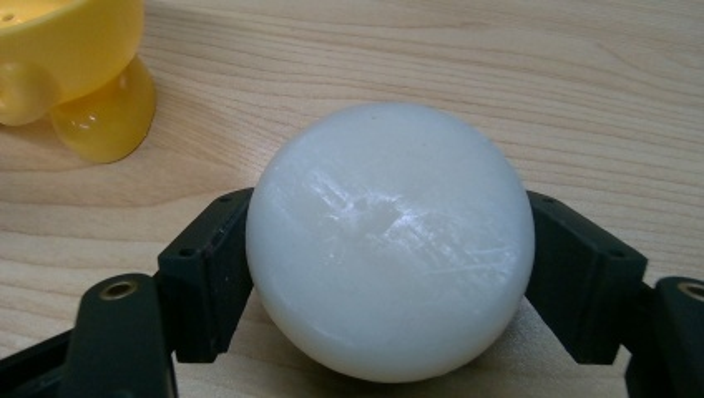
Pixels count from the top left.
> Sharing only one half of the picture, left or right, which half would mostly show the yellow bowl at (73, 75)?
left
> In a list sorted by increasing x-coordinate, would an object exactly at the image centre come before or after the yellow bowl at (73, 75)?
after
